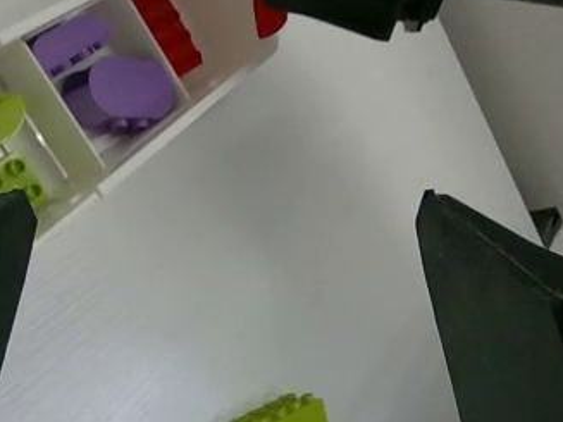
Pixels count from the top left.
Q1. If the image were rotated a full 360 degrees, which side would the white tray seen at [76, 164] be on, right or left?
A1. left

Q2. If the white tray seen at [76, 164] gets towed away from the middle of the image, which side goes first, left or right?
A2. left

